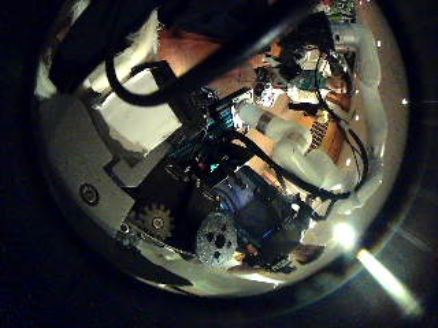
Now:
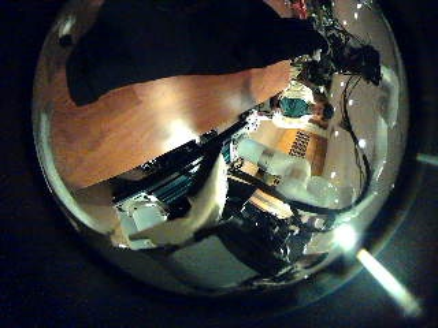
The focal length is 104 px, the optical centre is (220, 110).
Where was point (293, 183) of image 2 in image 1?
[287, 148]
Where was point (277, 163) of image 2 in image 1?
[276, 126]
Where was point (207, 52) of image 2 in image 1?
[187, 24]
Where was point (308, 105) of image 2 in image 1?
[325, 79]
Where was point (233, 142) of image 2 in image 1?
[234, 107]
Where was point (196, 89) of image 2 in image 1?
[183, 53]
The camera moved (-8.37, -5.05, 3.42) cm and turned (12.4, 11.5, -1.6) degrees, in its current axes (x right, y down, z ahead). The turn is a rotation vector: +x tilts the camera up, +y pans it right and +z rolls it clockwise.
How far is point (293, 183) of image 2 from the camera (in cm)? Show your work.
Same point in image 1: (287, 148)
Lens distortion: too large to triangulate
Depth by eye ≈ 22.6 cm
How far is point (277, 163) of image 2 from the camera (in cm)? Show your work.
Same point in image 1: (276, 126)
Lens distortion: too large to triangulate
Depth by eye ≈ 31.2 cm
